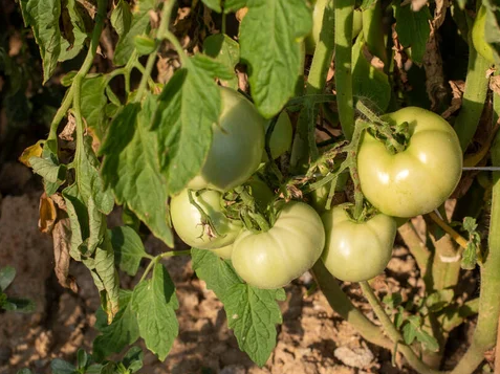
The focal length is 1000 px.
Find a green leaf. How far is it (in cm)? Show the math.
Location: (137, 168)
Endpoints: (123, 108), (168, 245)
Apparent size = √((168 - 123)² + (245 - 108)²) = 144 px
Actual size ≈ 8.9 cm
Depth = focal length · actual size / apparent size = 1000 · 8.9 / 144 = 61.8 cm
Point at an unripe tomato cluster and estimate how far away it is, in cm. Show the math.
Location: (300, 220)
Endpoints: (172, 218), (459, 176)
Apparent size = √((459 - 172)² + (218 - 176)²) = 290 px
Actual size ≈ 20.5 cm
Depth = focal length · actual size / apparent size = 1000 · 20.5 / 290 = 70.7 cm
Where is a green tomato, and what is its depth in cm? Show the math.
Location: (411, 166)
Endpoints: (373, 204), (449, 125)
Apparent size = √((449 - 373)² + (204 - 125)²) = 110 px
Actual size ≈ 7.6 cm
Depth = focal length · actual size / apparent size = 1000 · 7.6 / 110 = 69.1 cm
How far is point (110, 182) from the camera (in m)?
0.613
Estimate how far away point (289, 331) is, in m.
1.175
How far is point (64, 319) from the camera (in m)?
1.221
